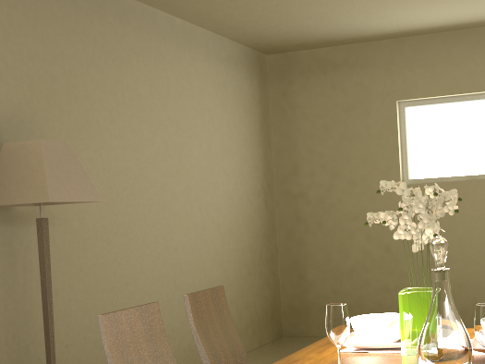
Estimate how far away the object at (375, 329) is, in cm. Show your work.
Edges: (352, 328), (400, 328)
Actual size ≈ 17.8 cm
Size in the image = 400 - 352 = 48 px
Focal length ≈ 820 px
Distance from the camera = focal length × actual size / size in the image = 820 × 17.8 / 48 = 304.1 cm
